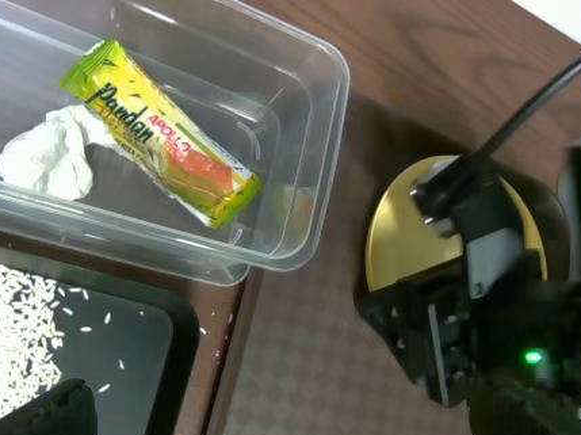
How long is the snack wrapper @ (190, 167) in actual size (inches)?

5.3 inches.

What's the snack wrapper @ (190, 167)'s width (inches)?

1.7 inches.

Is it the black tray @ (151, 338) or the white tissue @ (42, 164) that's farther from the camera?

The black tray.

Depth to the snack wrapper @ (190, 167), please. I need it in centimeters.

29.7 centimeters.

